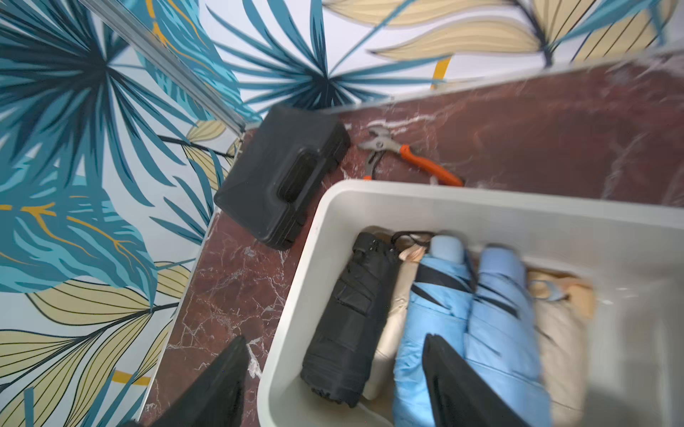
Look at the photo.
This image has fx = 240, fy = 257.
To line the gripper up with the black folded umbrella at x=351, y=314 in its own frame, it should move 1 inch right and 4 inches down.
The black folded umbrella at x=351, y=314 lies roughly 6 inches from the fingertips.
